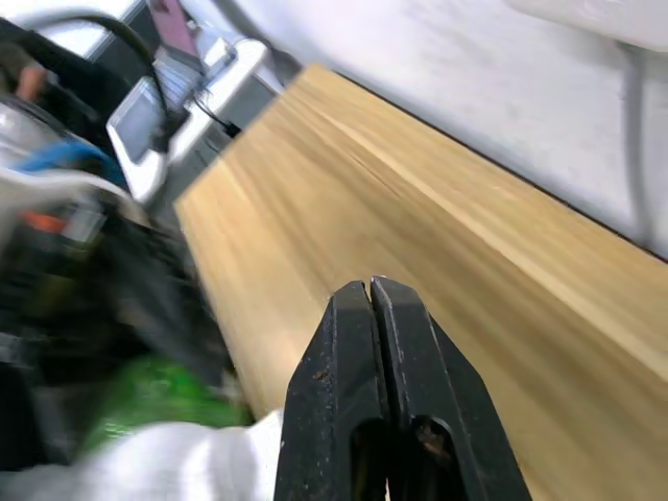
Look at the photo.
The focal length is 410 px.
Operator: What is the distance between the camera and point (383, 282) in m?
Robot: 0.090 m.
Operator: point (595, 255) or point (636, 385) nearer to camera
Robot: Point (636, 385).
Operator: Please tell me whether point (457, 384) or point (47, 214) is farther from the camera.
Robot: Point (47, 214).
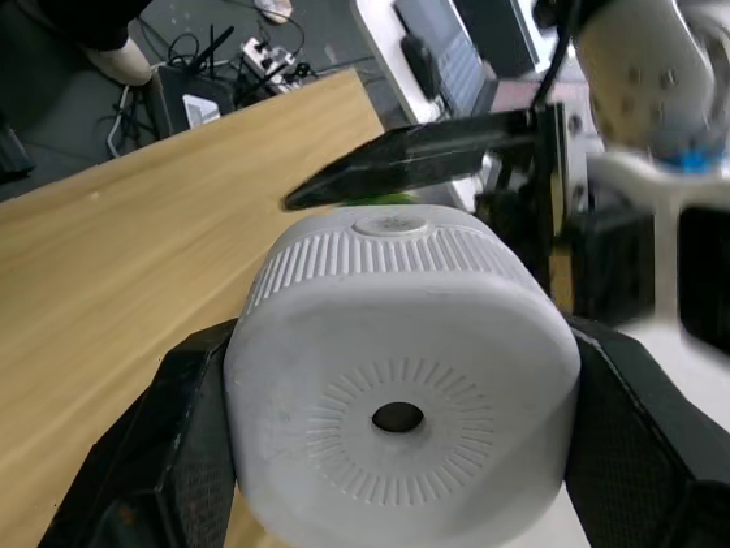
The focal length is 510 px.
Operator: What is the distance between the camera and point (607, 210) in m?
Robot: 0.148 m.
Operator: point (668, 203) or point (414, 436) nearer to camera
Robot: Point (414, 436).
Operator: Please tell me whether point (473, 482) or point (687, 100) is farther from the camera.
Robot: Point (687, 100).
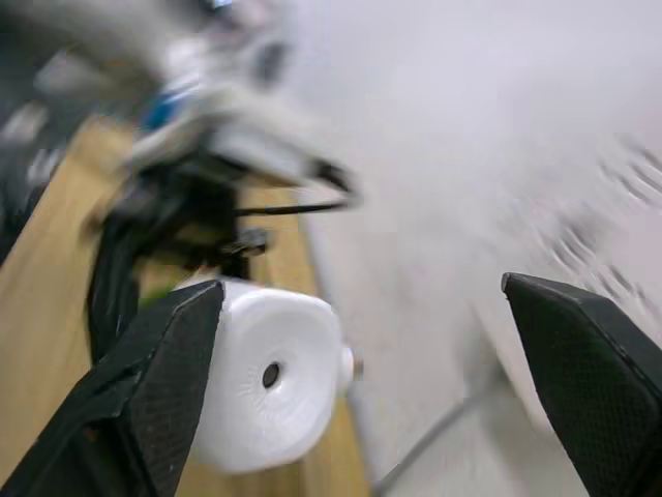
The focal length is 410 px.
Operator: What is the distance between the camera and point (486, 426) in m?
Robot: 0.253 m.
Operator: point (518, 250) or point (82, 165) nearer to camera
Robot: Point (518, 250).
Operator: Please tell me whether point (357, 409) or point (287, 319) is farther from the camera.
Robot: Point (357, 409).
